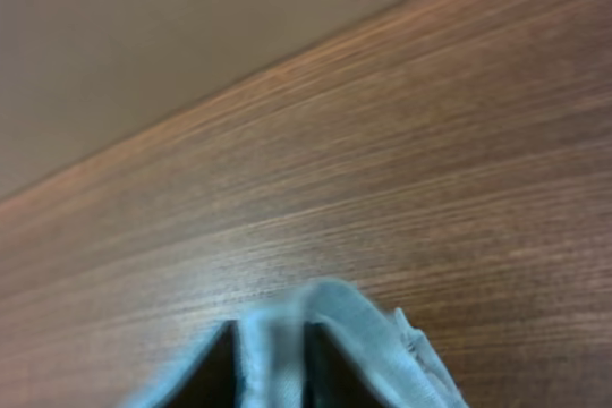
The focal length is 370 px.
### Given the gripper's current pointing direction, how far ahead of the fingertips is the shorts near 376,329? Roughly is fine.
5 centimetres.

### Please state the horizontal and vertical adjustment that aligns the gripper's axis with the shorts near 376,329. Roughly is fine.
Right 4 centimetres and down 5 centimetres.

